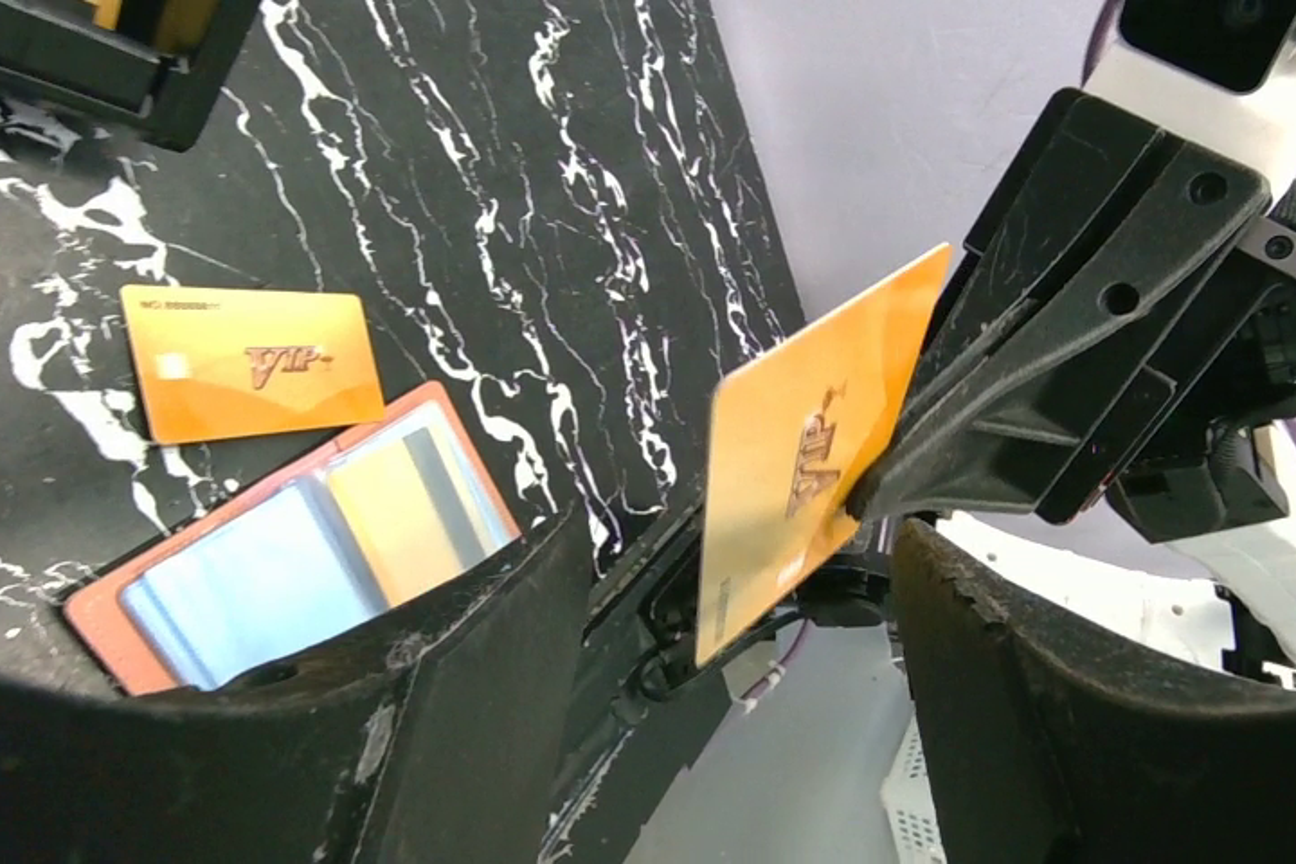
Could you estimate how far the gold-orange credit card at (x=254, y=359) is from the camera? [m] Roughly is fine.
That's 0.28 m.

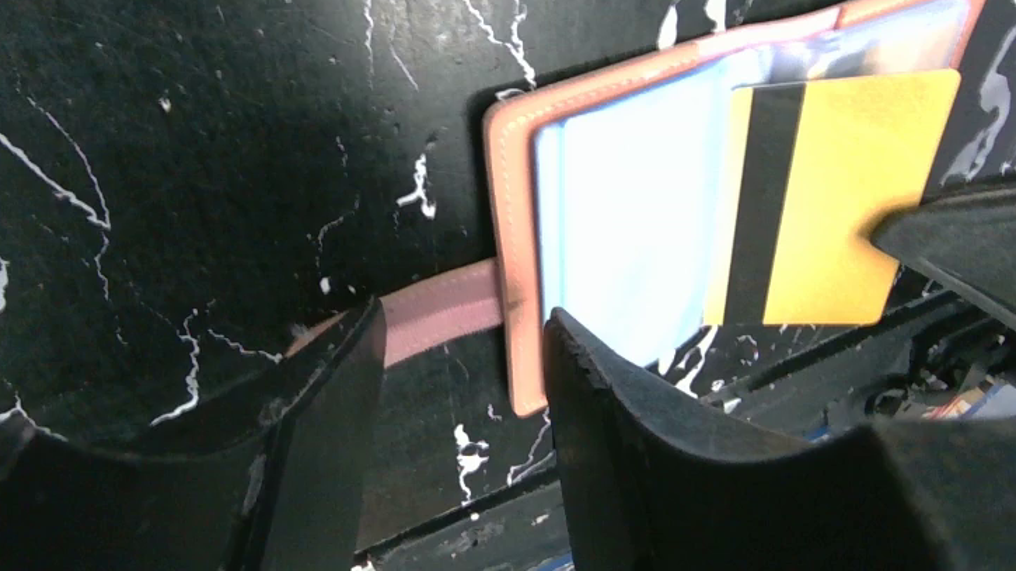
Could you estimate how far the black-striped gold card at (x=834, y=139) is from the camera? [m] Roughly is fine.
That's 0.16 m.

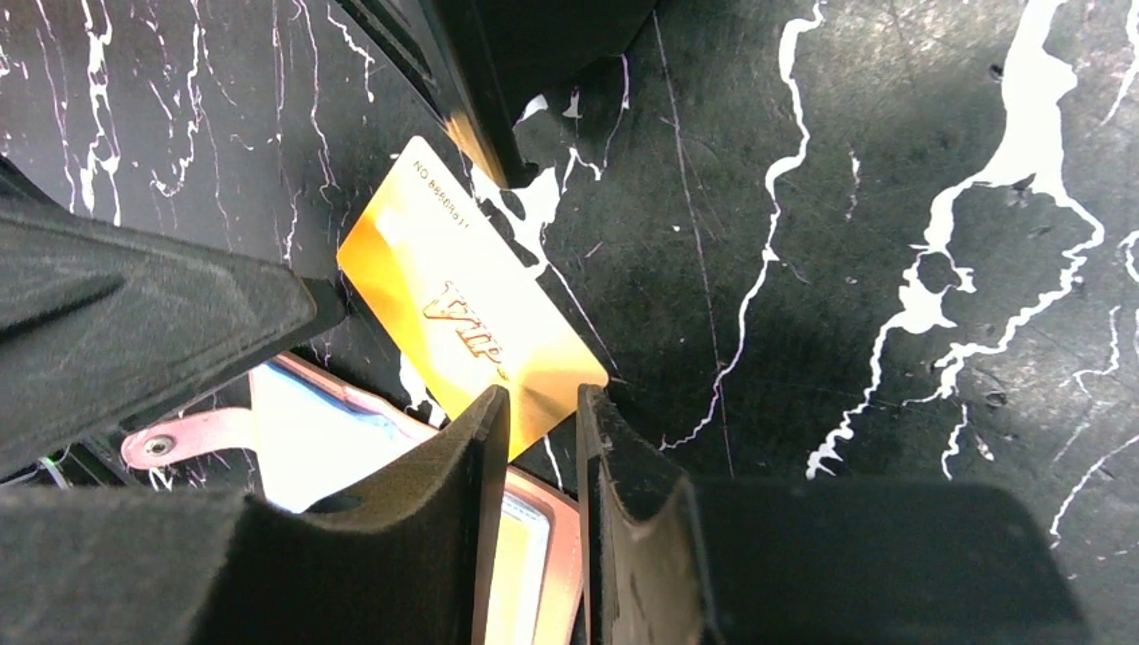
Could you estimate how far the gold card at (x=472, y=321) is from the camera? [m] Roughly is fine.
That's 0.17 m.

